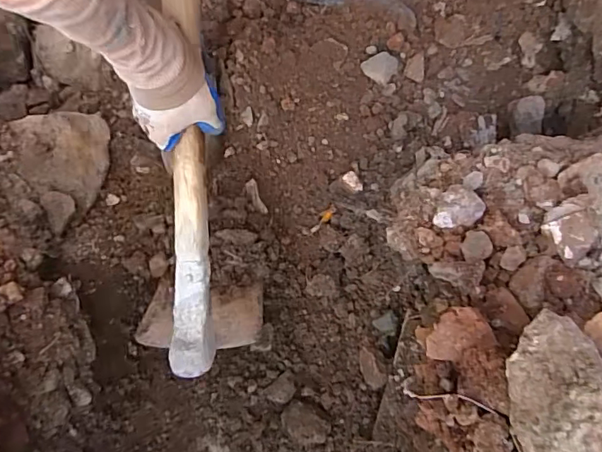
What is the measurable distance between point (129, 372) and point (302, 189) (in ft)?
1.290

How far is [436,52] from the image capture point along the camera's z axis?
95.2 cm

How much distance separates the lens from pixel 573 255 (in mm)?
563

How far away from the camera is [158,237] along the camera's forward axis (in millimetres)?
792

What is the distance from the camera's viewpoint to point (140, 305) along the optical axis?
0.778 metres

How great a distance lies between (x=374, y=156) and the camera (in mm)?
867

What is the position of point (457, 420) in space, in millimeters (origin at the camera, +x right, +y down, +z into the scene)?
(148, 182, 445)

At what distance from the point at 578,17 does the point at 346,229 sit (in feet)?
2.062

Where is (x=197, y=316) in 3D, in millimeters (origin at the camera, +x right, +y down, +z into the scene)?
(-127, 114, 627)

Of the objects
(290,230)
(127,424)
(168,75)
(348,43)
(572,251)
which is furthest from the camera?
(348,43)

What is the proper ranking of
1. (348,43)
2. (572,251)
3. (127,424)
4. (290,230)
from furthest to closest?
(348,43) → (290,230) → (127,424) → (572,251)

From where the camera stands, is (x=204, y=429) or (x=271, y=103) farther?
(x=271, y=103)

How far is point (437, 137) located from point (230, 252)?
0.429m

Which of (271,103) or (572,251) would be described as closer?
(572,251)

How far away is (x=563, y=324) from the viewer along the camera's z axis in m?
0.380

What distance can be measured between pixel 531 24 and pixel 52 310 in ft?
3.324

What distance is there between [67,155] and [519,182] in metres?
0.690

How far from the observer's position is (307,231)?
836 millimetres

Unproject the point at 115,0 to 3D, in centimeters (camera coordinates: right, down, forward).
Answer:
(-15.0, -18.5, 42.0)

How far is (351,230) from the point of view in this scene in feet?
2.606

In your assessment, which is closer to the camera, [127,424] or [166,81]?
[166,81]

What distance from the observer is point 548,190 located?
23.74 inches

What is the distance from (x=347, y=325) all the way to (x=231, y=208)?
0.856ft
